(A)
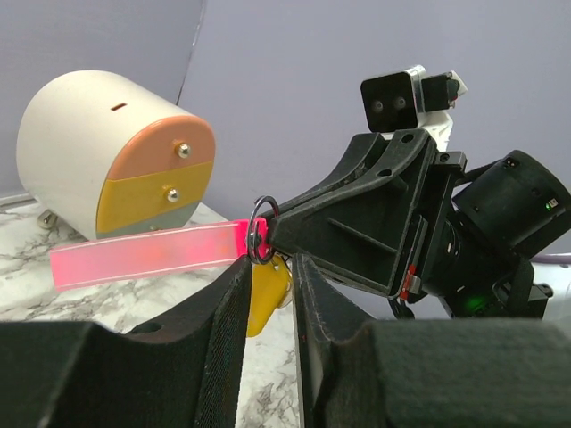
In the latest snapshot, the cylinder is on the left.
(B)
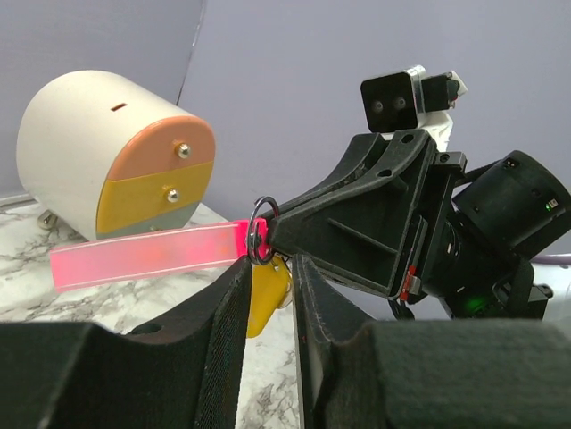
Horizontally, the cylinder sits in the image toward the left.
